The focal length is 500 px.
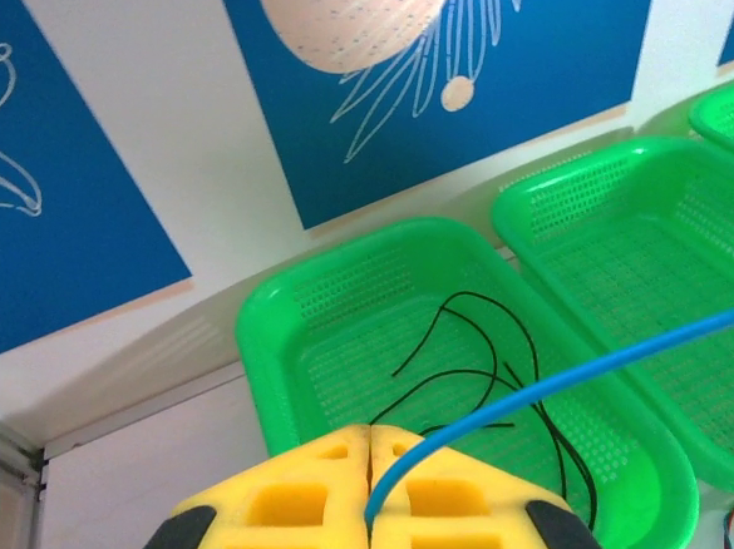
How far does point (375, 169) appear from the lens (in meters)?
0.51

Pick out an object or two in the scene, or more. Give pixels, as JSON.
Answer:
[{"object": "blue cable", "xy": [589, 364]}]

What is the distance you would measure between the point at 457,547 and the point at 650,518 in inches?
13.53

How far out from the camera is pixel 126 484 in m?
0.50

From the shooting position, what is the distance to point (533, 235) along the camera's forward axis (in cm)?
59.0

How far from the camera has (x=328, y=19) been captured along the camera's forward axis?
396mm

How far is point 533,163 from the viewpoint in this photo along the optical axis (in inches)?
23.09

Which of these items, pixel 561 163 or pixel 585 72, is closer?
pixel 585 72

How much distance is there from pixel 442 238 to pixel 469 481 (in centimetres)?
47.2

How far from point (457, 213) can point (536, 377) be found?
0.754 feet

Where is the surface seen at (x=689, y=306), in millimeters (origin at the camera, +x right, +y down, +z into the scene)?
(338, 34, 516)

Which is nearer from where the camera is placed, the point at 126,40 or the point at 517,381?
the point at 126,40

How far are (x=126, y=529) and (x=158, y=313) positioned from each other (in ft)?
0.68

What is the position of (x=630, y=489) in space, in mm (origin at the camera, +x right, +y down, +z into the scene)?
(196, 160, 366)

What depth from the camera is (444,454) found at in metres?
0.08

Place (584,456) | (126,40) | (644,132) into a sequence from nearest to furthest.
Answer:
(126,40), (584,456), (644,132)

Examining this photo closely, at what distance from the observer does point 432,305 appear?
22.67 inches

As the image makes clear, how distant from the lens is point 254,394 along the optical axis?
0.43 m
